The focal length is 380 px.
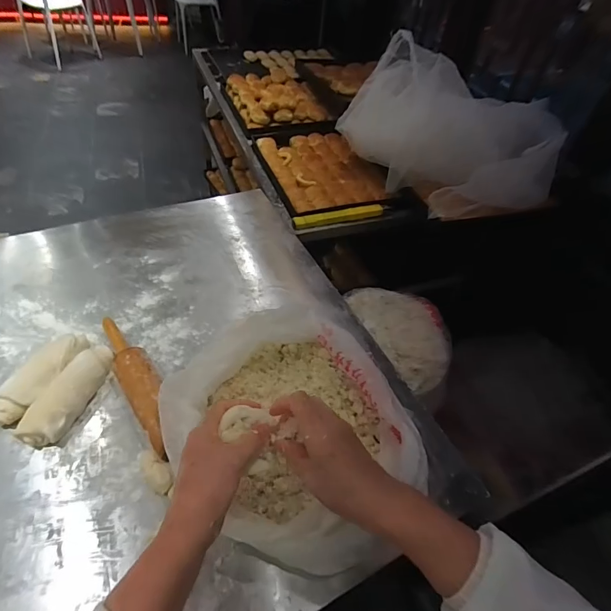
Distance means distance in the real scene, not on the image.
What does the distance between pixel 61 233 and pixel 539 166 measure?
1022mm

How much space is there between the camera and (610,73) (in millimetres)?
893

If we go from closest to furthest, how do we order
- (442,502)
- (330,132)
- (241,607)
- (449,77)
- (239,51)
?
1. (241,607)
2. (442,502)
3. (449,77)
4. (330,132)
5. (239,51)

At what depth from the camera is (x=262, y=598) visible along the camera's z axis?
41.1cm

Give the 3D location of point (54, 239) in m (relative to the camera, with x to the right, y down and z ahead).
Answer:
(-0.473, -0.125, 0.717)

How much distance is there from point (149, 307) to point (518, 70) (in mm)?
1228

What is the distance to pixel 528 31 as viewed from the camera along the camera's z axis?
1071mm

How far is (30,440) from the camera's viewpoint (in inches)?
19.12

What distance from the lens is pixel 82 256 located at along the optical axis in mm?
719

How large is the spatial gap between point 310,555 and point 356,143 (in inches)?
36.91

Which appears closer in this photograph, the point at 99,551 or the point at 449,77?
the point at 99,551

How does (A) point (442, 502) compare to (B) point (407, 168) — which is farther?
(B) point (407, 168)

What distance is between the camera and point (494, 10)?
114.0 centimetres

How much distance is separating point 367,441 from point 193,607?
26.9 cm

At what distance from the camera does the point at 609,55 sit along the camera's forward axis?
2.933ft

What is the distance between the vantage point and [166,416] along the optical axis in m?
0.46

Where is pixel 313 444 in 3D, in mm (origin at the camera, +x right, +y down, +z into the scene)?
(7, 127, 348)

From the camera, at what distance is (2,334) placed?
60.2 cm

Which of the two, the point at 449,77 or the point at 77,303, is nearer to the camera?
the point at 77,303

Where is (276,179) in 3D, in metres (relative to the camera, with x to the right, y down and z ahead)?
(-0.077, -0.338, 1.018)

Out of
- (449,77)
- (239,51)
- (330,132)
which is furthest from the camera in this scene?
(239,51)

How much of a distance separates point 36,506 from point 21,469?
0.05 meters

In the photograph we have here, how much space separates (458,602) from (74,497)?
433 millimetres
